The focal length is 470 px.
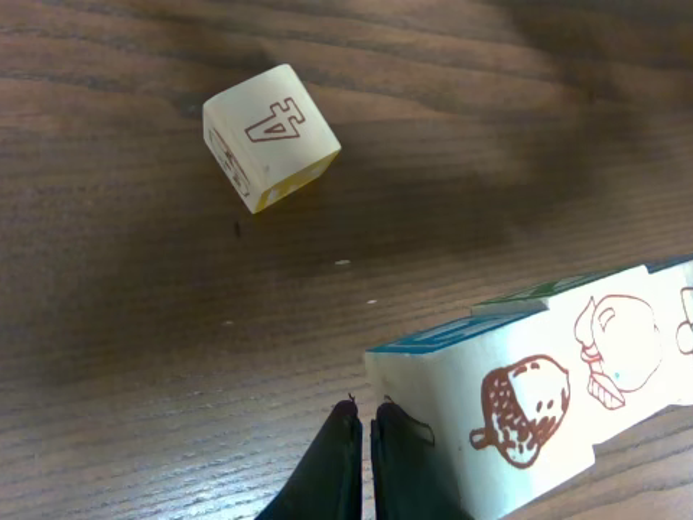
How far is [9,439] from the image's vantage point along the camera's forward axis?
0.449 ft

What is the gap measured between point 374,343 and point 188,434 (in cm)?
6.8

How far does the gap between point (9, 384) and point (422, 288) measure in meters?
0.13

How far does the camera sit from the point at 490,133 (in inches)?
7.71

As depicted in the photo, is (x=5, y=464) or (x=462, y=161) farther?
(x=462, y=161)

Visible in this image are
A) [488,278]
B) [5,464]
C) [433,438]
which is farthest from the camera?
[488,278]

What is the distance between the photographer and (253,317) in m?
0.16

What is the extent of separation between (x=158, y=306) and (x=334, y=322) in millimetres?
58

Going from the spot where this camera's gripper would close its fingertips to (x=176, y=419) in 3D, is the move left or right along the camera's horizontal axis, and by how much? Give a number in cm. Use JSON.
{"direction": "left", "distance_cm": 5.7}

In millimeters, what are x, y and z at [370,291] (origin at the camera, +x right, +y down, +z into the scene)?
(9, 11, 172)

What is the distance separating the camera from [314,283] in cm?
16.7

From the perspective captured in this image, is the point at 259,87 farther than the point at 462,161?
No

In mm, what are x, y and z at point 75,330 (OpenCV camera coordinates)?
(-82, 21, 145)

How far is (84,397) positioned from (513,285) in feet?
0.52

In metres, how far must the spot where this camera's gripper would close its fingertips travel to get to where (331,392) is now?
0.07

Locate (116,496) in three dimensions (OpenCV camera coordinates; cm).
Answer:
(-6.9, 7.1, 14.2)

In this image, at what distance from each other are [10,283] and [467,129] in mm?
169

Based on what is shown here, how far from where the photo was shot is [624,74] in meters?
0.22

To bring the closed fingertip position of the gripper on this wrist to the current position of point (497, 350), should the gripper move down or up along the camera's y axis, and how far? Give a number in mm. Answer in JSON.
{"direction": "up", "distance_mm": 18}

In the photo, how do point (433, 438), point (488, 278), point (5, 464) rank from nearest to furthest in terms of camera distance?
point (433, 438)
point (5, 464)
point (488, 278)

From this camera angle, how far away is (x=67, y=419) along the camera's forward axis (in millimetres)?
141

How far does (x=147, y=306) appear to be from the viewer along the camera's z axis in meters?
0.15

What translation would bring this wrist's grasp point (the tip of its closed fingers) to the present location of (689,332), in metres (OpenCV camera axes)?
(0.075, -0.017, 0.008)

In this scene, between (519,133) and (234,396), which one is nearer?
(234,396)

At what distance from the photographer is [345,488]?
0.06 m

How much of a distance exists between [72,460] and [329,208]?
11.2 cm

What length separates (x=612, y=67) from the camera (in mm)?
221
